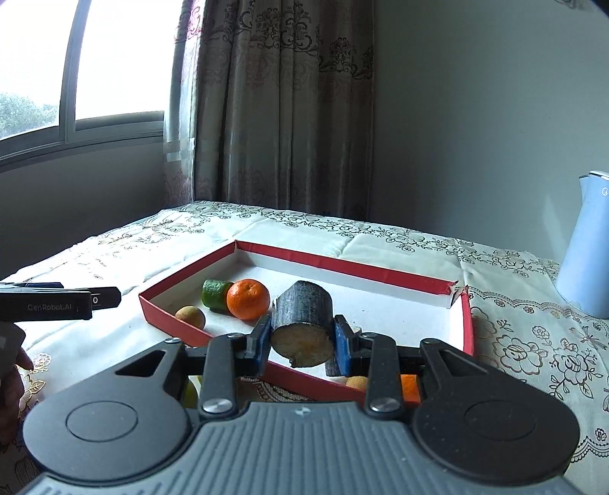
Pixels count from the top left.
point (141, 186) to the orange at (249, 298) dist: 78.1 cm
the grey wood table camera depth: not in this picture
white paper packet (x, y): no white paper packet visible
